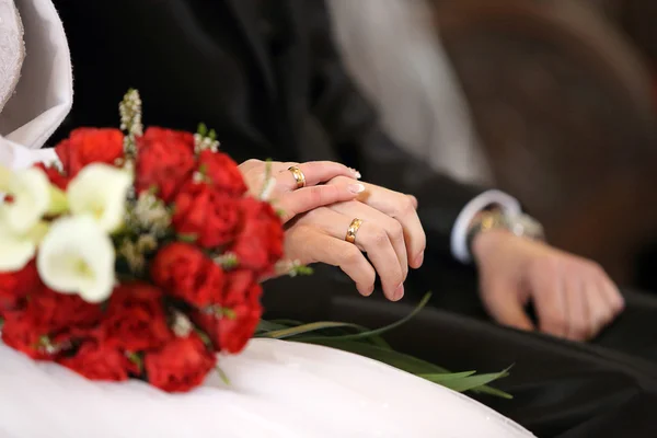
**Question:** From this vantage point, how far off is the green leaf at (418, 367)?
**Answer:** 83.4 centimeters

